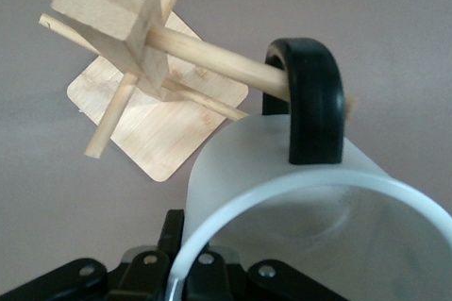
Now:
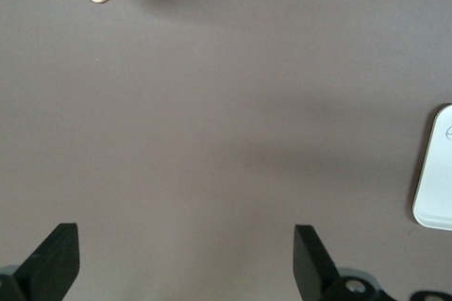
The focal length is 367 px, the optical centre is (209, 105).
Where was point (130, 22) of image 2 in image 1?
hidden
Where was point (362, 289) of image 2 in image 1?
on the gripper
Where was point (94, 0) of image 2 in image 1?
[158, 179]
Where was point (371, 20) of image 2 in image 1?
out of view
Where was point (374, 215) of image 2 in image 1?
out of view
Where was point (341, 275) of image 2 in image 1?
on the gripper
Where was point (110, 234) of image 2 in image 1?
out of view
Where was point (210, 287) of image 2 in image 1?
out of view
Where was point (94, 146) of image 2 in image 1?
out of view
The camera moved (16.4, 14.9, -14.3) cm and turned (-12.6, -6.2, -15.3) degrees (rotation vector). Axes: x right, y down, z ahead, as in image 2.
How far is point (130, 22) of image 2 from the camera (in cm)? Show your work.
In image 1: hidden, so can't triangulate
Depth by eye ~ 60.2 cm
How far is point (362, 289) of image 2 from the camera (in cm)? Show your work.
In image 1: it moves with the camera, so can't triangulate
Depth by eye ~ 10.2 cm
